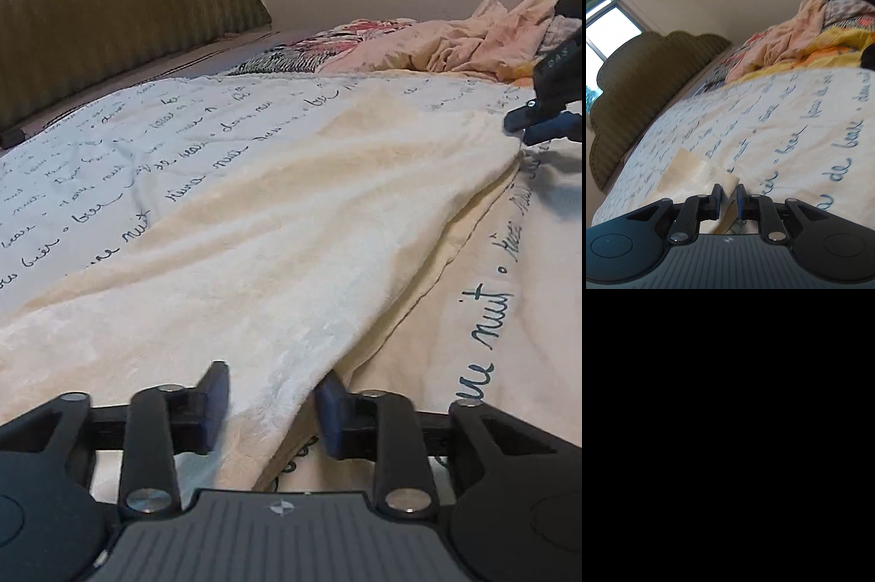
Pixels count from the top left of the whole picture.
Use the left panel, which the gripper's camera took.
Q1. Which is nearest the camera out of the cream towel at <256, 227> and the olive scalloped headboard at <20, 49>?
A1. Going with the cream towel.

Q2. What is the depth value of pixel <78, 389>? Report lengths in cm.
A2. The depth is 18.9cm.

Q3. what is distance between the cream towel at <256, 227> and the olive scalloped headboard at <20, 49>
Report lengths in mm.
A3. It's about 1420mm.

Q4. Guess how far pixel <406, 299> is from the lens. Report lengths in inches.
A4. Around 7.7in.

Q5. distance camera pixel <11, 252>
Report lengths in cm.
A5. Pixel <11, 252> sits about 32.3cm away.

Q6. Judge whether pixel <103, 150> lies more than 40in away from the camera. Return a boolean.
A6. False

